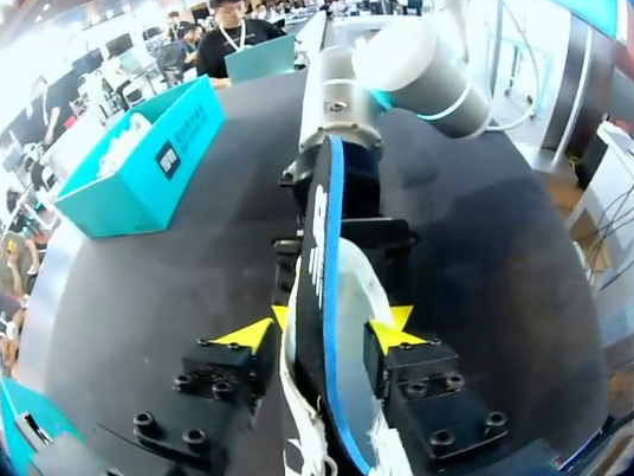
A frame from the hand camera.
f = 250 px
**Question:** How distant is the white collar at pixel (353, 281) from the point at (125, 92)?
**Answer:** It's about 4.983 metres.

**Question:** How distant is the point at (386, 251) from the point at (243, 321)?
**Answer:** It's about 0.173 metres.

**Question:** How distant is the point at (227, 168) from the point at (412, 133)?
**Answer:** It's about 0.348 metres.

**Question:** How distant is the point at (228, 359) from the point at (166, 159)?
**Answer:** It's about 0.411 metres.

